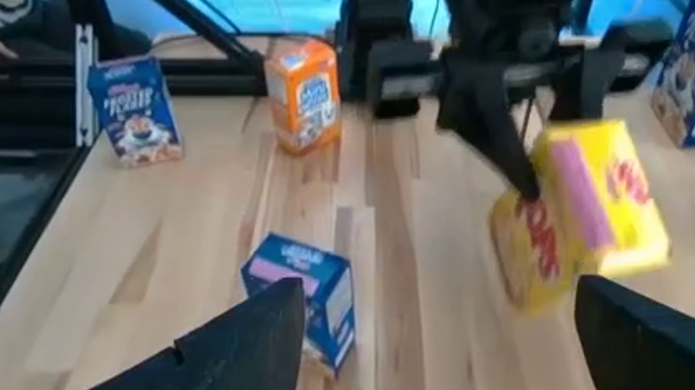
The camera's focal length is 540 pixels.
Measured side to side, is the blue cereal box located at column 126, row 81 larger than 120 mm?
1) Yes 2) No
2) No
